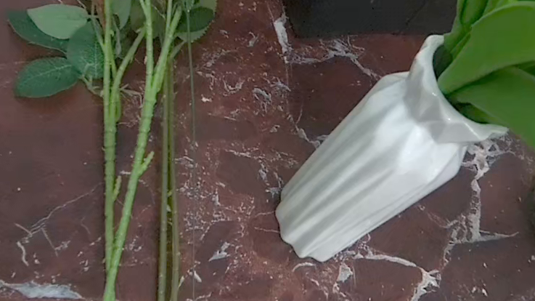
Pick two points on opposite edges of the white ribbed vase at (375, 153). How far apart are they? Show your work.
True size: about 5.6 cm
Opposite edges: (345, 117), (415, 203)
Apparent size = sqrt((415 - 345)^2 + (203 - 117)^2) = 111 px
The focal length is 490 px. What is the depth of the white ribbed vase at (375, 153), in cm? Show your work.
Depth = focal length * true size / apparent size = 490 * 5.6 / 111 = 24.7 cm
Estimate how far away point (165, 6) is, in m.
0.344
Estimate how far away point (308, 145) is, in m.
0.402
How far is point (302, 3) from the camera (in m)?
0.434
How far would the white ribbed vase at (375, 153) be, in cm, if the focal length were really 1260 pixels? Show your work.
Depth = focal length * true size / apparent size = 1260 * 5.6 / 111 = 63.6 cm
